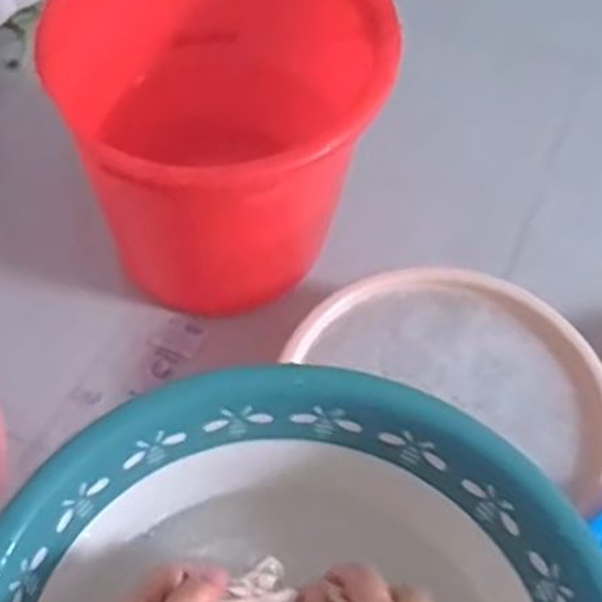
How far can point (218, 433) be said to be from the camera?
1.704ft

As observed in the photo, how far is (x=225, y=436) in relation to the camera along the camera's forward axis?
521 mm

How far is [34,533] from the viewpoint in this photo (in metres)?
0.45

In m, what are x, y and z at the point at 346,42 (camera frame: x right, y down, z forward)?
(0.041, -0.263, 0.912)

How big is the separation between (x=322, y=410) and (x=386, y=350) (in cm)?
33.3

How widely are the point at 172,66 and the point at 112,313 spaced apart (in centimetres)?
28.3

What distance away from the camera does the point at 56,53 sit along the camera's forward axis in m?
0.83

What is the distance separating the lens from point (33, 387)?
92.1cm

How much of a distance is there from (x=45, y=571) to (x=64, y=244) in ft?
3.03

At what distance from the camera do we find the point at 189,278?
0.91m

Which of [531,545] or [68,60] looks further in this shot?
[68,60]

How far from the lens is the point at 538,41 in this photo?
188.6cm

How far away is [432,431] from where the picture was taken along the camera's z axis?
51.1 centimetres

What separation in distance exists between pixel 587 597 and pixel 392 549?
239mm

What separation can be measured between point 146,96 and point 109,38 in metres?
0.08

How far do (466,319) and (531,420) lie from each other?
0.424 ft

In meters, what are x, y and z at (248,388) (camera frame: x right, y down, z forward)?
(-0.034, 0.056, 0.504)

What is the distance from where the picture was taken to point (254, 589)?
438mm

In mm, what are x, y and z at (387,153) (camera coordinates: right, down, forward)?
(142, -248, 1508)
